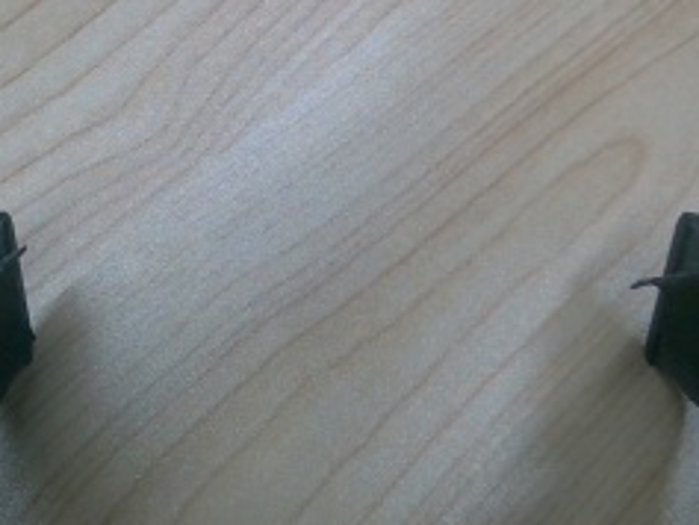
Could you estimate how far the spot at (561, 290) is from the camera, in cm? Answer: 10.4 centimeters
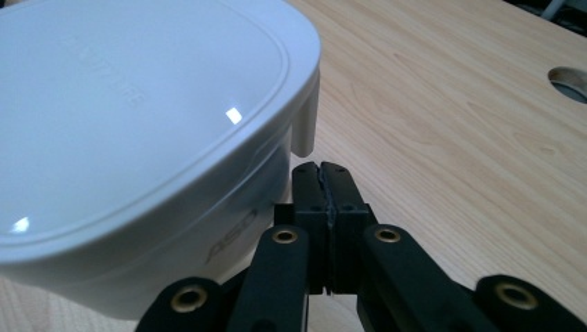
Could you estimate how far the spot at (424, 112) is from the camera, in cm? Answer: 22.5 centimeters
